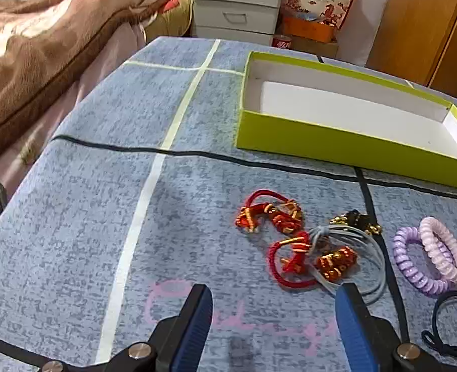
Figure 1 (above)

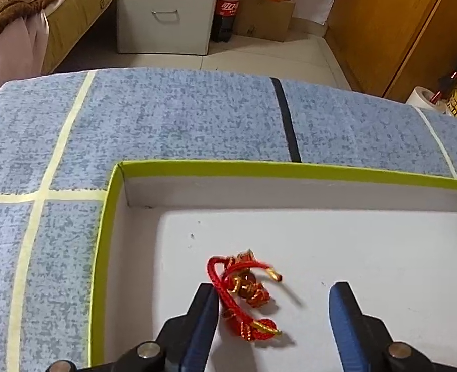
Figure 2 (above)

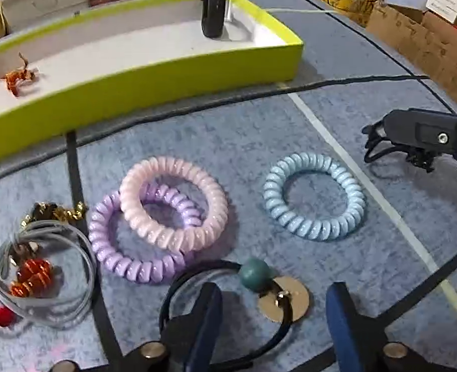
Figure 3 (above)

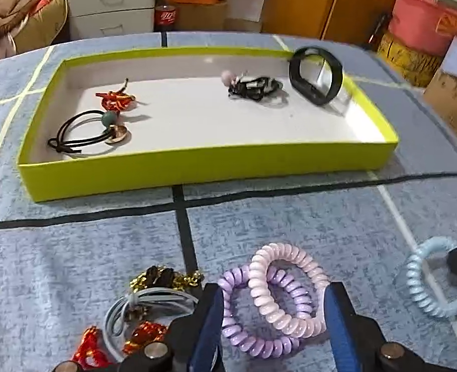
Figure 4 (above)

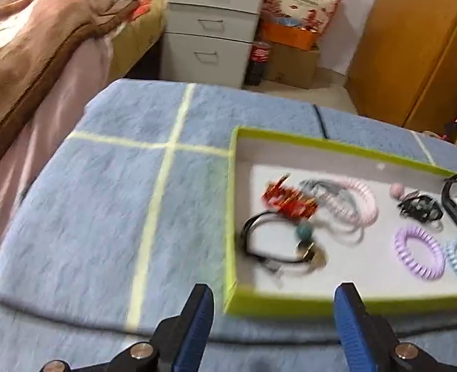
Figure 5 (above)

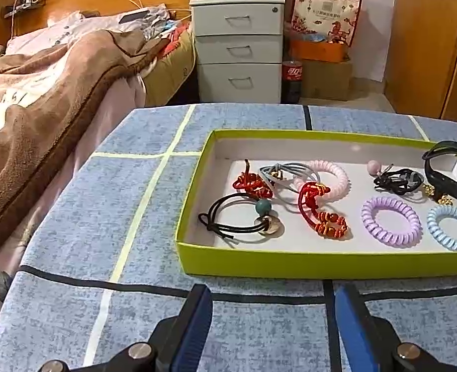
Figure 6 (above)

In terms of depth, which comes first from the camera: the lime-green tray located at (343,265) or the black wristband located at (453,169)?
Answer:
The lime-green tray.
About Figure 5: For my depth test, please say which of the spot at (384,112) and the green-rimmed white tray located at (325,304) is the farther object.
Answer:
The spot at (384,112).
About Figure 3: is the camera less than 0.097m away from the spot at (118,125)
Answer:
No.
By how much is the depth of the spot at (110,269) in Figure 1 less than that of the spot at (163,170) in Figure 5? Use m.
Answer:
0.094m.
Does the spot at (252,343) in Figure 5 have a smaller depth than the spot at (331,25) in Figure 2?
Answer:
Yes.
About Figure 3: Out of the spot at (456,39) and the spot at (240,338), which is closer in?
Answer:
The spot at (240,338).
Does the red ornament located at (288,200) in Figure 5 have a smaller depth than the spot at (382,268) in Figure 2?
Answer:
No.
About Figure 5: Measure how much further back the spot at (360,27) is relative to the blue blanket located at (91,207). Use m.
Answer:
1.290m.
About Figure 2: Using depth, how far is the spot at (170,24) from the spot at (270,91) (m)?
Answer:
1.056m.
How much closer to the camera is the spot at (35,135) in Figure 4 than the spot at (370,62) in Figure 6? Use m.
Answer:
1.408m.
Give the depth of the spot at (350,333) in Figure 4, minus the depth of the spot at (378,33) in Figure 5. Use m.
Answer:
-1.226m.
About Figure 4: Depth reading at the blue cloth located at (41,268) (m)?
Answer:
0.152m.
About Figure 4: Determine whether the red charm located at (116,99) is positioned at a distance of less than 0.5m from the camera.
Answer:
Yes.
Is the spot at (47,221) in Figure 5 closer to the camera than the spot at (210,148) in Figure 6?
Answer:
Yes.
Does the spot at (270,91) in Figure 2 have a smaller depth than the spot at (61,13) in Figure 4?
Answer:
Yes.
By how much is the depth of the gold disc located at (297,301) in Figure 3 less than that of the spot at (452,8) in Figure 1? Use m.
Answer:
0.650m.
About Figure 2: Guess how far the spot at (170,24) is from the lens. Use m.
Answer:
1.092m.
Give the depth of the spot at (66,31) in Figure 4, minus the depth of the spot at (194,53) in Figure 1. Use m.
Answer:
0.719m.
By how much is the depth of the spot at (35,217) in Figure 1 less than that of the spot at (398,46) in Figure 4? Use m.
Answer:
0.735m.
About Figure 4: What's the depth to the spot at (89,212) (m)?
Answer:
0.182m.
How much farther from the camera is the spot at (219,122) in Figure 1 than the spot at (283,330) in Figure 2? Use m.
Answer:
0.140m.
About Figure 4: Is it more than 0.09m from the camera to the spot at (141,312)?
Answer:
Yes.
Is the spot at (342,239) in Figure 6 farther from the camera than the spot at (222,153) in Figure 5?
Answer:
No.
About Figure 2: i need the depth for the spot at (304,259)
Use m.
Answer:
0.155m.
